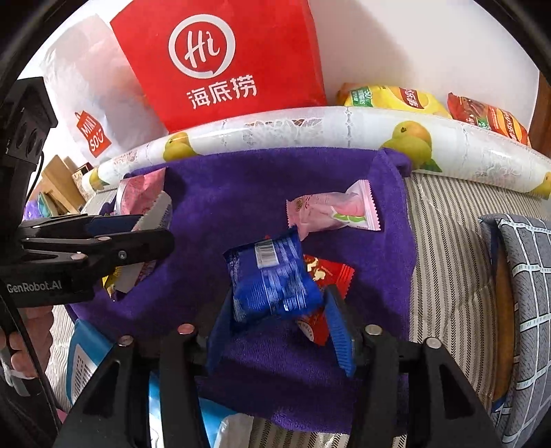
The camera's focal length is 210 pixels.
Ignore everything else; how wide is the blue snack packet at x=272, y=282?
About 4.3 cm.

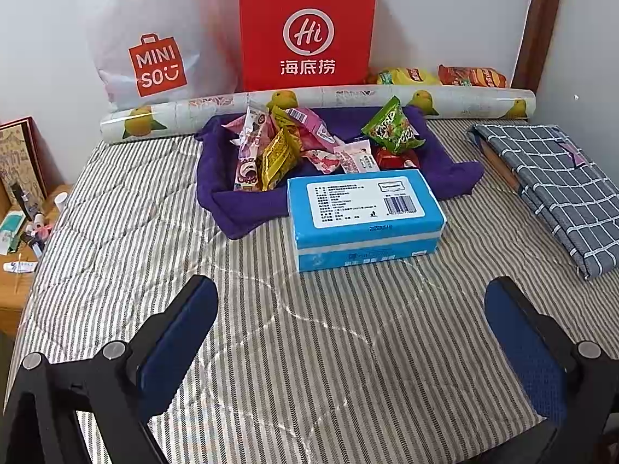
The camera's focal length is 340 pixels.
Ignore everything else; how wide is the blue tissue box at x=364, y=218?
About 9.9 cm.

